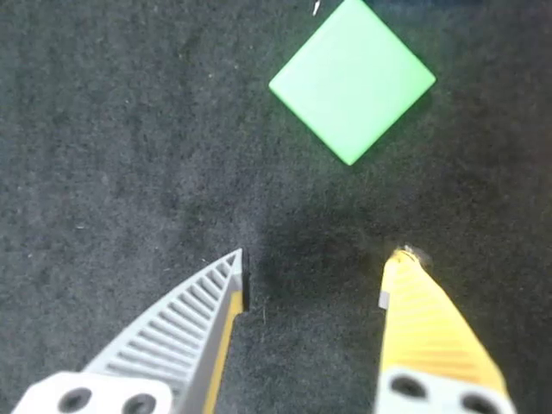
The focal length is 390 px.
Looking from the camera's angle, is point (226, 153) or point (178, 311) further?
point (226, 153)

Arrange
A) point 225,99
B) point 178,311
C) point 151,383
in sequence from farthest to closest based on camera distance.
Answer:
point 225,99, point 178,311, point 151,383

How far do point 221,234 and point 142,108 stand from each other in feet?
0.16

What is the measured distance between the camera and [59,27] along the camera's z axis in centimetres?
12.5

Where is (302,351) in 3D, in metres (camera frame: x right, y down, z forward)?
(0.012, 0.052, 0.136)

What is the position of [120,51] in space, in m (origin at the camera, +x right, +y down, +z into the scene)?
(-0.046, -0.048, 0.125)

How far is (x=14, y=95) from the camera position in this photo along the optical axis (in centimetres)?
13.0

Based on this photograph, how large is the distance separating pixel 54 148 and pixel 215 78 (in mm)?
59

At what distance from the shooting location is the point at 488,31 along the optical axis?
117 millimetres

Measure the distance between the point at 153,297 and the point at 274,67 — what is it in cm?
8.7

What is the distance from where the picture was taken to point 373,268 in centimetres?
13.0

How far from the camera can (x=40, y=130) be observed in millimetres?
131

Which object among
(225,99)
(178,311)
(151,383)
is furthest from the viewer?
(225,99)

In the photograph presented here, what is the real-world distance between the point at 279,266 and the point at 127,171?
6.0cm

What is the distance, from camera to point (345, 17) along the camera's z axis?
0.360 feet

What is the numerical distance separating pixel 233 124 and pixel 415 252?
7.2 centimetres

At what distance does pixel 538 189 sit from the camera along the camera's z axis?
0.403ft

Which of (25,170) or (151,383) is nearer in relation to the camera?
(151,383)

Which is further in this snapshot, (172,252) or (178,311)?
(172,252)

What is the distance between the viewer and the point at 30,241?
0.14 metres

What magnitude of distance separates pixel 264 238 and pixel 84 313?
70mm

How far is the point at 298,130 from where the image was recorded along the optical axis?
0.12 m

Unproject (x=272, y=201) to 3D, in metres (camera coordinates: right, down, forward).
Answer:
(0.002, 0.000, 0.129)
